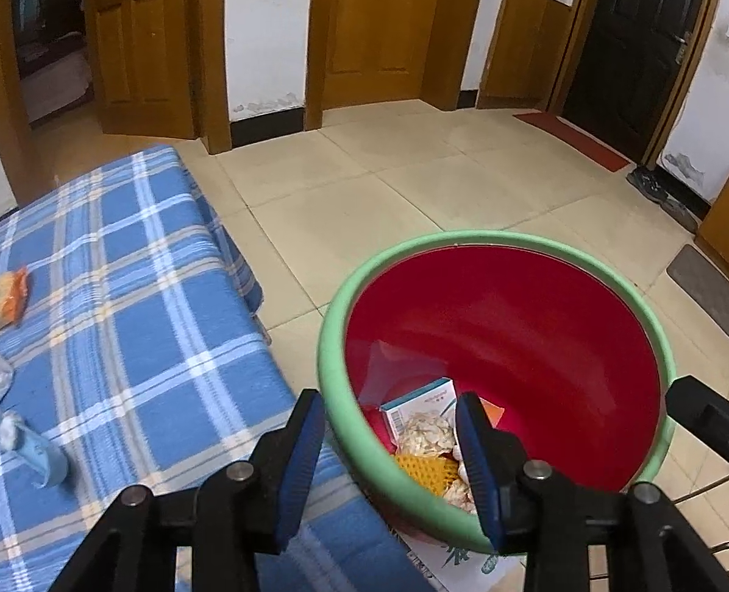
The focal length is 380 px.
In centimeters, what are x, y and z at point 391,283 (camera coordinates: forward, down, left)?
(27.8, -0.9, -2.0)

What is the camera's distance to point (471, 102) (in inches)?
80.46

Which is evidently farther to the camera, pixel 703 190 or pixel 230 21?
pixel 703 190

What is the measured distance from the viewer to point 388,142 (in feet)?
5.220

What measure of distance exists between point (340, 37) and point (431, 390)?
179.3cm

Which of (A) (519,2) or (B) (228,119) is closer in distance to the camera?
(B) (228,119)

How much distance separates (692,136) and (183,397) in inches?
103.30

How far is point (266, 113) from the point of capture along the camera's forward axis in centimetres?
144.1

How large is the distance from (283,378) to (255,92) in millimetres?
1527

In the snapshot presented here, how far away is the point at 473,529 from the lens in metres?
0.139

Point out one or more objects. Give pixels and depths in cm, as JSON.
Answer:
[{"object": "red basin", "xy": [497, 327], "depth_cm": 35.2}, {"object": "desk", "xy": [125, 297], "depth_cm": 19.5}]

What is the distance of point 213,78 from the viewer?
3.911ft

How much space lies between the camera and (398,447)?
0.373 meters

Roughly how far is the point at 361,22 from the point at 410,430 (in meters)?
1.902

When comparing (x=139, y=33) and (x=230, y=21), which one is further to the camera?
(x=139, y=33)

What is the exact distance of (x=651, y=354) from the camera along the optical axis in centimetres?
21.1

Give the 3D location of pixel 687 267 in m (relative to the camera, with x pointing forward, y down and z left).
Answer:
(1.189, -0.136, -1.412)

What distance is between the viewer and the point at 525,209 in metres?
1.314
